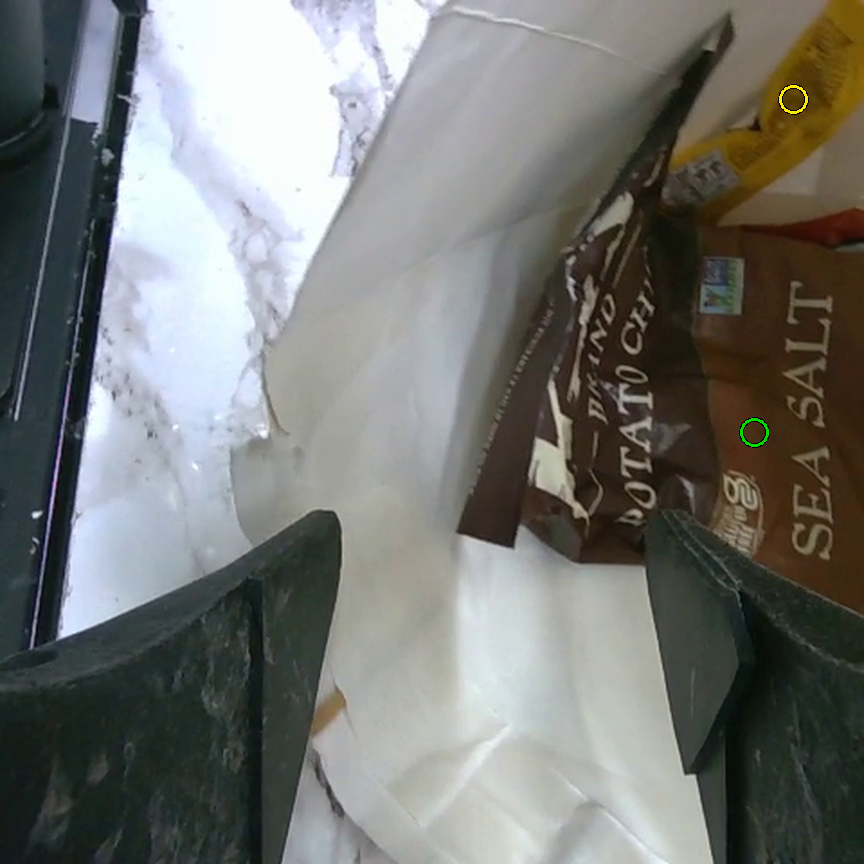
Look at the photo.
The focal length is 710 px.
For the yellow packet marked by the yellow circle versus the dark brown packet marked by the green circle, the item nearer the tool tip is the dark brown packet.
